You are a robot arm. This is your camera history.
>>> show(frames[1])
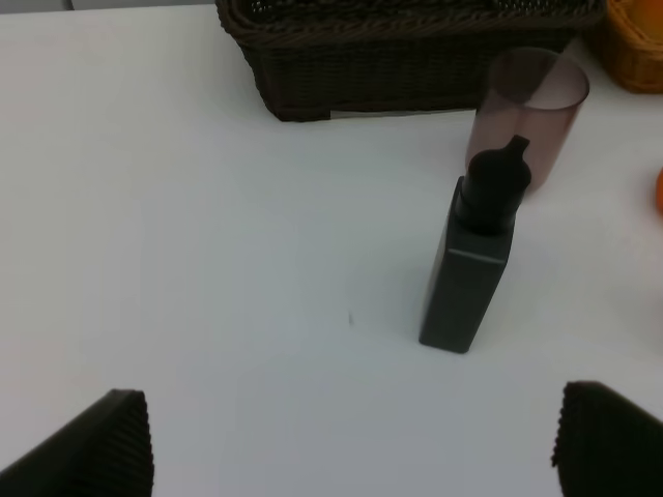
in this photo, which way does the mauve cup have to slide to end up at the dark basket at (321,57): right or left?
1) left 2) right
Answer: 1) left
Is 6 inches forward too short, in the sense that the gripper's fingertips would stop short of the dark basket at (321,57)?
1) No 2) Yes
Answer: 2) Yes
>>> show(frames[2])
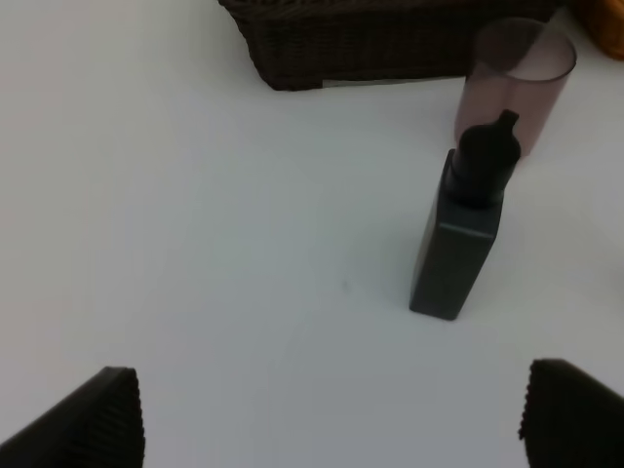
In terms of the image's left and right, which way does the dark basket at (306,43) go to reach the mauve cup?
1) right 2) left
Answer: 1) right
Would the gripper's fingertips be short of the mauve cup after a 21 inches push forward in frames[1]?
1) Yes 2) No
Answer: 2) No
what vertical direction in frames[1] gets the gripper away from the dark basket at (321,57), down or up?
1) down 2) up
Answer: 1) down
